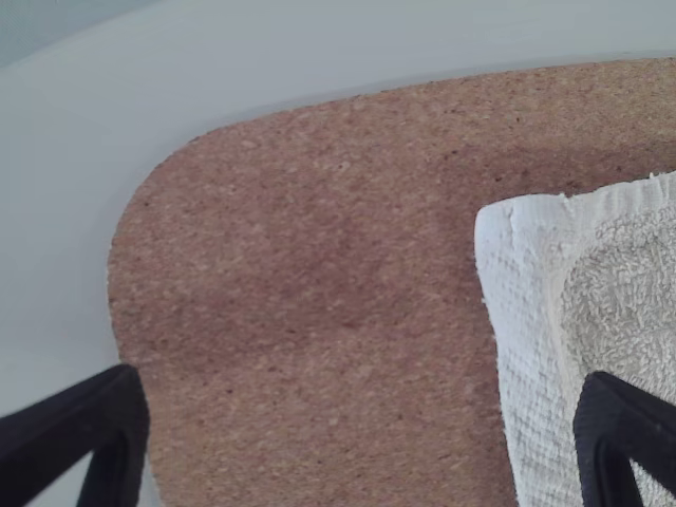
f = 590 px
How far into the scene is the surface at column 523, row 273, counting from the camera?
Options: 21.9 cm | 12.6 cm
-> 12.6 cm
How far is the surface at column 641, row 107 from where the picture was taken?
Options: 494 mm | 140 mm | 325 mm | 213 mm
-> 140 mm
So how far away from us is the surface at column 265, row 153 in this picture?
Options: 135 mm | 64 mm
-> 135 mm
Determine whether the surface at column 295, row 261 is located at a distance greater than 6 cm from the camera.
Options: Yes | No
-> Yes
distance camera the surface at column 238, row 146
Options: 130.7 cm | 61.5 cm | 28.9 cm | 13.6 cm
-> 13.6 cm
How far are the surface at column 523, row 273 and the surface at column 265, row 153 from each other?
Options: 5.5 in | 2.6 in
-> 2.6 in
